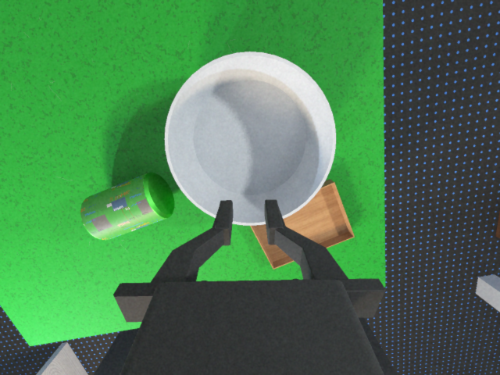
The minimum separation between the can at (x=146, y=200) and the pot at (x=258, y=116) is 49 mm.
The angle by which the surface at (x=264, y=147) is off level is 0°.
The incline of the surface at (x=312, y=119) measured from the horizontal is 79°.
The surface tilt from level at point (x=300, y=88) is 84°.
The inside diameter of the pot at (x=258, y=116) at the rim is 198 mm.
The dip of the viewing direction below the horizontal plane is 72°.
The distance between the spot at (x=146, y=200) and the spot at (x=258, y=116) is 201 mm.
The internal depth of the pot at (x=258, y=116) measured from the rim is 82 mm.
